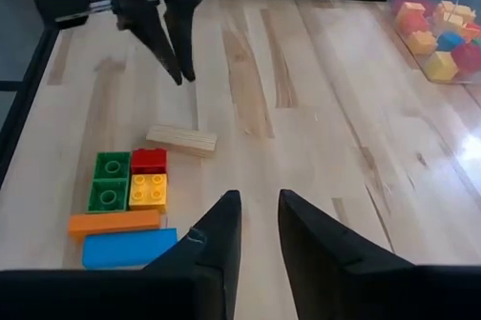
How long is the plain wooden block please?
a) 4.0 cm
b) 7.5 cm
b)
